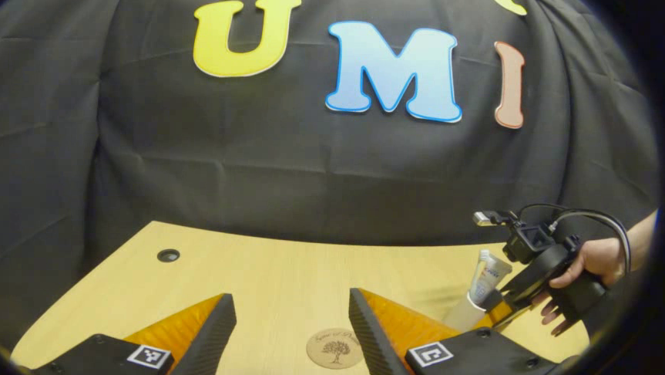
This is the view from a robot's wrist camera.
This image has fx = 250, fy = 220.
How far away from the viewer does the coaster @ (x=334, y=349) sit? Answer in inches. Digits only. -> 13.5
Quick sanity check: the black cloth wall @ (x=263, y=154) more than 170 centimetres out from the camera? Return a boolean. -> false
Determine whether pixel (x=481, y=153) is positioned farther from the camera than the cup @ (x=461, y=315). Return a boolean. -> true
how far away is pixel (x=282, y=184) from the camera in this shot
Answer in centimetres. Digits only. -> 71.2
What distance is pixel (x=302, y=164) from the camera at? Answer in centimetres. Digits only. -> 69.8
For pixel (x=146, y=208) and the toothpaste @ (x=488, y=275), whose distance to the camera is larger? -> pixel (x=146, y=208)
